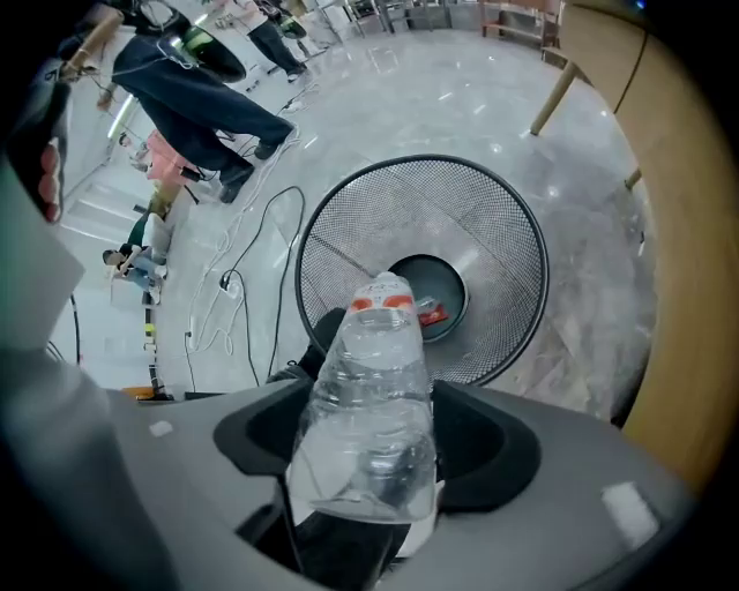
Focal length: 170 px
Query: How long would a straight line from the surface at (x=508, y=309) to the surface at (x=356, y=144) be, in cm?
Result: 73.6 cm
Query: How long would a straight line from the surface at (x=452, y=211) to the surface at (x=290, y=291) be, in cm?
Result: 53.6 cm
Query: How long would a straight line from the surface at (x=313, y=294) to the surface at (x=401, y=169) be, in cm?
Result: 47.3 cm
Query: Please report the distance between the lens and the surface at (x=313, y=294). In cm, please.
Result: 51.3 cm
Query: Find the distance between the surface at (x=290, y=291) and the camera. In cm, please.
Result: 54.7 cm
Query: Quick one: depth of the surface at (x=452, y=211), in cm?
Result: 39.8 cm
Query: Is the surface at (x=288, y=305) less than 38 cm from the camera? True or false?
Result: false
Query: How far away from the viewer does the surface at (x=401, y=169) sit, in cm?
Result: 46.2 cm
